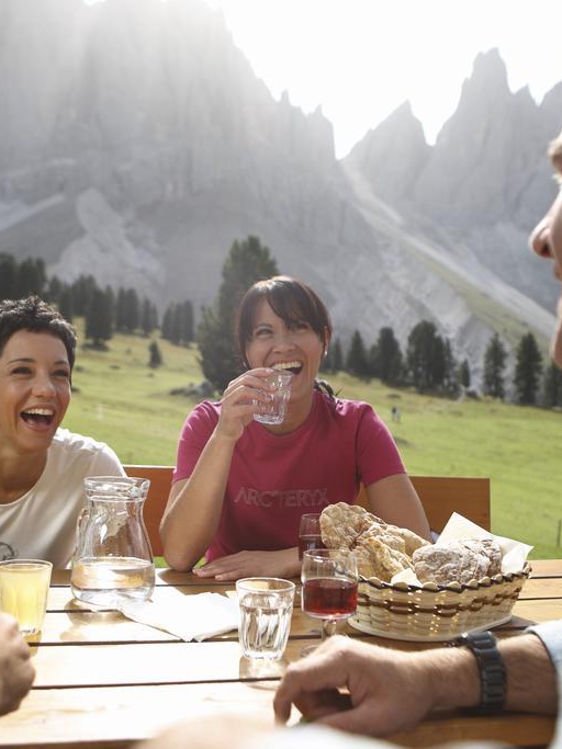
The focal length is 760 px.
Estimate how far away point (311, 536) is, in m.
2.44
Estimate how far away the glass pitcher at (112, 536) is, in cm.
213.3
